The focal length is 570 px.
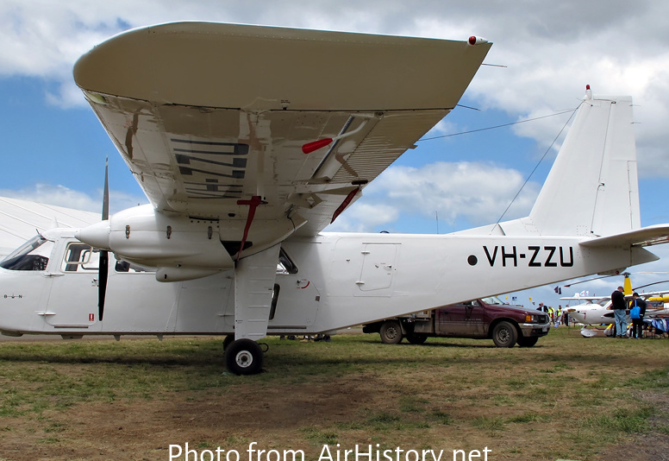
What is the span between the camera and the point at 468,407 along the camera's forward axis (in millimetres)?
6499

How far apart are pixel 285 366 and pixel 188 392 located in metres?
3.00

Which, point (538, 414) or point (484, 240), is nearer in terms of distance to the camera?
point (538, 414)

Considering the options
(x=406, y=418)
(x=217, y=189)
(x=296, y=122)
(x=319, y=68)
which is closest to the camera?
(x=319, y=68)

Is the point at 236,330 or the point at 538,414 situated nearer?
the point at 538,414

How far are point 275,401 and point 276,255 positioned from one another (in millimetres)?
2935

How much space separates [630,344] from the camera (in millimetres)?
16140

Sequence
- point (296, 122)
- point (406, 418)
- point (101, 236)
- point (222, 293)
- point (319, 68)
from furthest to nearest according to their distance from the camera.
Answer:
point (222, 293)
point (101, 236)
point (406, 418)
point (296, 122)
point (319, 68)

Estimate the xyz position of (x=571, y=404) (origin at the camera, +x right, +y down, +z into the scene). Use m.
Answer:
(2.68, 1.97, 6.47)

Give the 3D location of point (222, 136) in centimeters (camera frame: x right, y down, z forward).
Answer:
(-101, -85, 510)

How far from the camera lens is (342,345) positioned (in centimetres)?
1548

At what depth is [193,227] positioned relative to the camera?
8.55 m

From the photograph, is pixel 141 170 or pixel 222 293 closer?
pixel 141 170

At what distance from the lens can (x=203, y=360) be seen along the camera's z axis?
36.7ft

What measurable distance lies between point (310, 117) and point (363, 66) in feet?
2.66

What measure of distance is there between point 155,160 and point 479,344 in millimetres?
13292

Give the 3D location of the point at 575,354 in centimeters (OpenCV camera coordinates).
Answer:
(530, 272, 1255)

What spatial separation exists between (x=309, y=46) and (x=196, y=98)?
3.46ft

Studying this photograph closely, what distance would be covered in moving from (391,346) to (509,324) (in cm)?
337

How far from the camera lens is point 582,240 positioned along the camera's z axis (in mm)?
10905

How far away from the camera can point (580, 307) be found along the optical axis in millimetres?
27974

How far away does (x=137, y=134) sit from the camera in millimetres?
5012

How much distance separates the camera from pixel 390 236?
11.4 metres
